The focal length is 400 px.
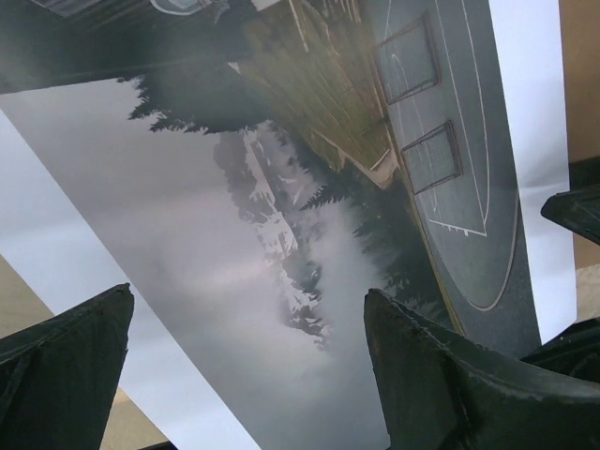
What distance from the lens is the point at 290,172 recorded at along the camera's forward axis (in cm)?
21.3

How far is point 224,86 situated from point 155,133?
1.54 inches

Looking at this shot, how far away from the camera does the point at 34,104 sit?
158mm

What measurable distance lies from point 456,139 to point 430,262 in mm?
79

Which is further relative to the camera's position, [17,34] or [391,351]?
[17,34]

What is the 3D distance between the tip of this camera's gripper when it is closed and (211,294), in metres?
0.084

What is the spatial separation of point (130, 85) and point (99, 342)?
11.3cm

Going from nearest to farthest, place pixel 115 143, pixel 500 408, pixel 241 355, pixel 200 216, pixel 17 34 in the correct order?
pixel 500 408, pixel 17 34, pixel 115 143, pixel 200 216, pixel 241 355

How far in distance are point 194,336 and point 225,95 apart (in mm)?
133

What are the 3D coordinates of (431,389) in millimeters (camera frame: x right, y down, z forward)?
(29, 36, 90)

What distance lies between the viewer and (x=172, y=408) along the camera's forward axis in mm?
232

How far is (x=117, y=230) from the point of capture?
19.2 cm

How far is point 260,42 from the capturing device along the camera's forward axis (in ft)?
0.605

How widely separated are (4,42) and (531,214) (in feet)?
1.007

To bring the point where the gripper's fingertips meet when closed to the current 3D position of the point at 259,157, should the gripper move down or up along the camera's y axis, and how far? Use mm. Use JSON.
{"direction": "up", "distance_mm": 60}

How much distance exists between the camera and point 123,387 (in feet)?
0.712

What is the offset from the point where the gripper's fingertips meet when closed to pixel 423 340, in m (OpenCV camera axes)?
(0.047, 0.001, -0.052)

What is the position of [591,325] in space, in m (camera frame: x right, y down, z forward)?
(0.295, 0.103, 0.427)

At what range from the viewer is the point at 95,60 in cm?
16.1

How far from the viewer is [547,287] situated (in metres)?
0.315

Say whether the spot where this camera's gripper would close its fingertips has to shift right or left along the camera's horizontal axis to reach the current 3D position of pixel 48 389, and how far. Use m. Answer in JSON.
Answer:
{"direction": "left", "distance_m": 0.036}

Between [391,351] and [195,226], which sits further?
[195,226]

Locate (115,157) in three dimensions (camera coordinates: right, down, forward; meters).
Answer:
(-0.085, -0.031, 0.179)

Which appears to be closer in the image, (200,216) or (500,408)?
(500,408)

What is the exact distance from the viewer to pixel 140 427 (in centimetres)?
24.4

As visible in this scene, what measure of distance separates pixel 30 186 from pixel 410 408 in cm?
17.3

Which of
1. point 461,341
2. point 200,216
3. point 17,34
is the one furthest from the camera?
point 200,216
